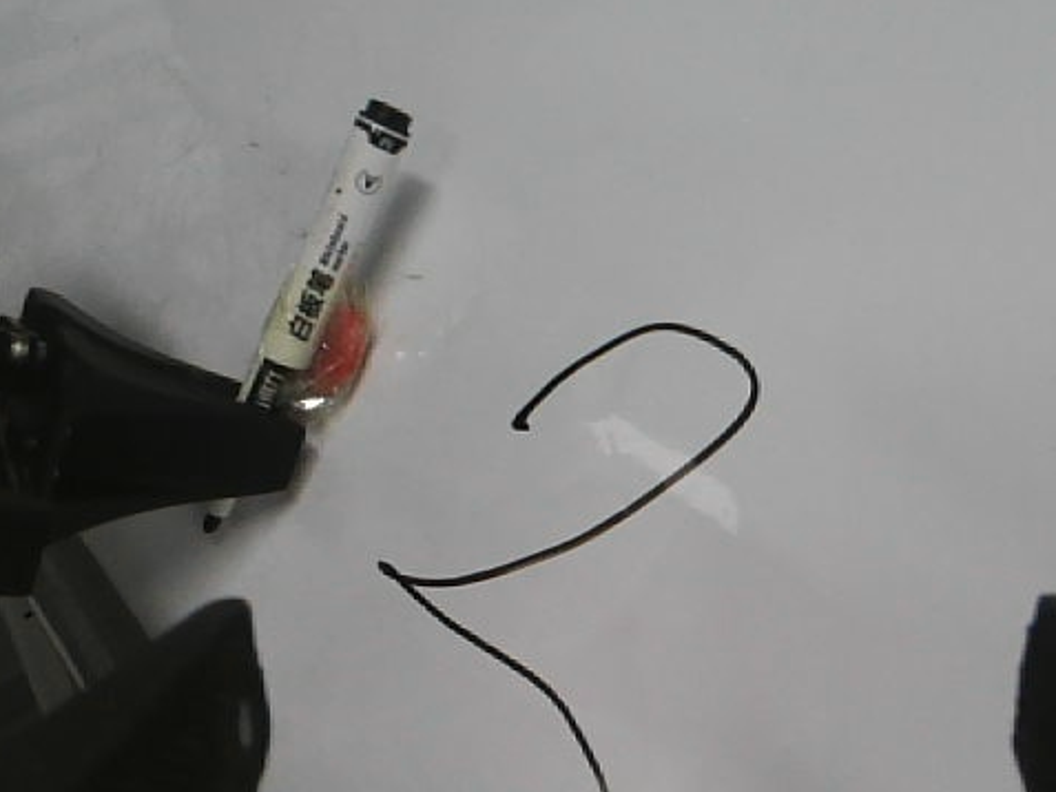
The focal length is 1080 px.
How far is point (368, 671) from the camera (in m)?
0.301
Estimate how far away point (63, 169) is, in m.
0.449
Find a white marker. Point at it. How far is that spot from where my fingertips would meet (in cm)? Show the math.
Where the fingertips would meet: pixel (663, 676), depth ≈ 11.7 cm
White marker: pixel (302, 310), depth ≈ 31.3 cm
Ahead = object depth − fingertip depth = 31.3 − 11.7 = 19.6 cm
Right of the fingertips ≈ -10.3 cm
Down from the fingertips ≈ -5.2 cm
Straight-line distance = √(ahead² + right² + down²) = √(19.6² + (-10.3)² + (-5.2)²) = 22.7 cm
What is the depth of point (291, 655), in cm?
31.7
